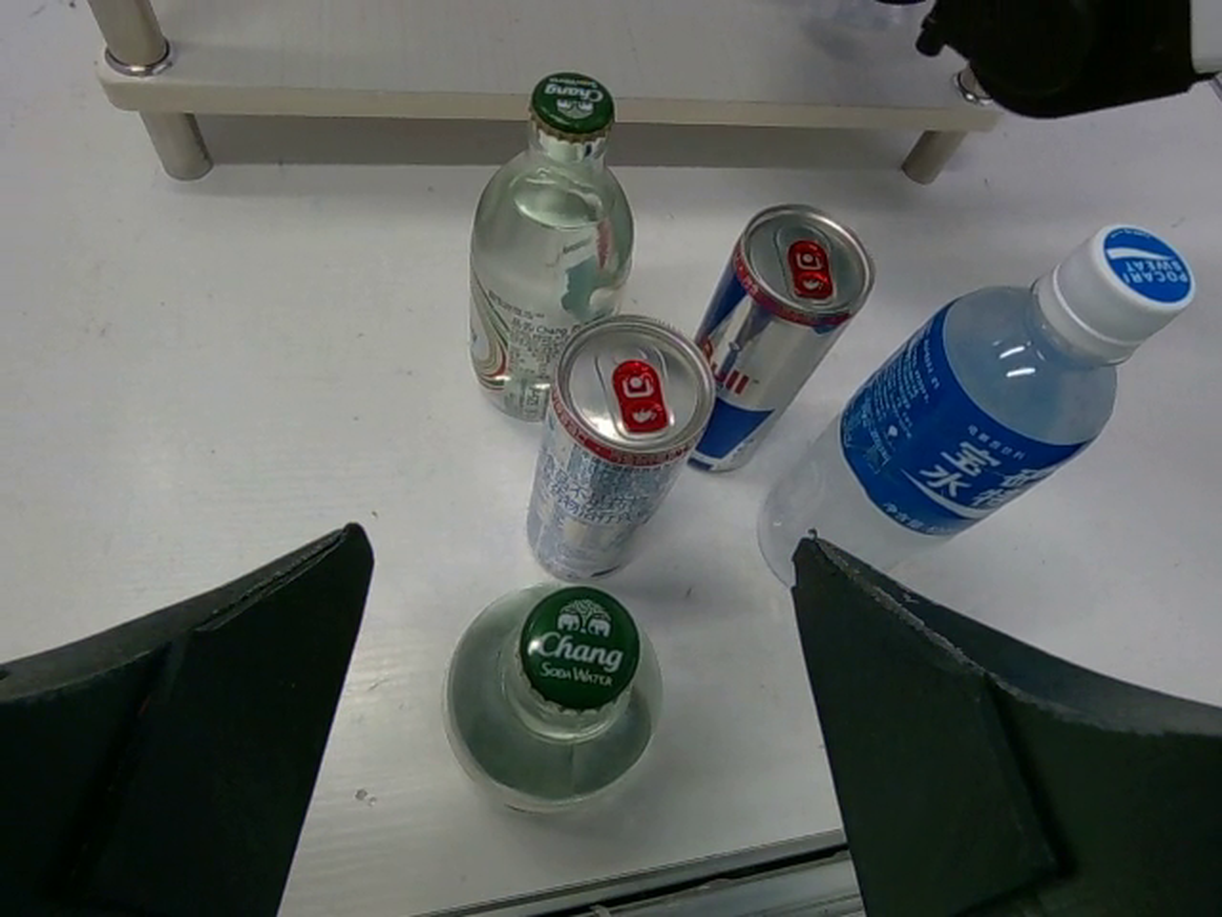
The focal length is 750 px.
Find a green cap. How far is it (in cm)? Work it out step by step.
Position in the image: (579, 644)
Edge pixels: (579, 587), (579, 709)
Apparent size = 709 − 587 = 122 px
Physical size ≈ 2.6 cm
Distance from the camera = focal length × physical size ÷ apparent size = 750 × 2.6 ÷ 122 = 16.0 cm
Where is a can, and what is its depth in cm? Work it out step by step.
Position in the image: (799, 272)
Edge pixels: (710, 302), (809, 374)
Apparent size = √((809 − 710)² + (374 − 302)²) = 122 px
Physical size ≈ 4.8 cm
Distance from the camera = focal length × physical size ÷ apparent size = 750 × 4.8 ÷ 122 = 29.5 cm
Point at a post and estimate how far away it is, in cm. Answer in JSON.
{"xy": [138, 48], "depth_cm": 34.3}
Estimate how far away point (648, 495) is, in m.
0.257
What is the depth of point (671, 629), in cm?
34.1
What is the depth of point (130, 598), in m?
0.308
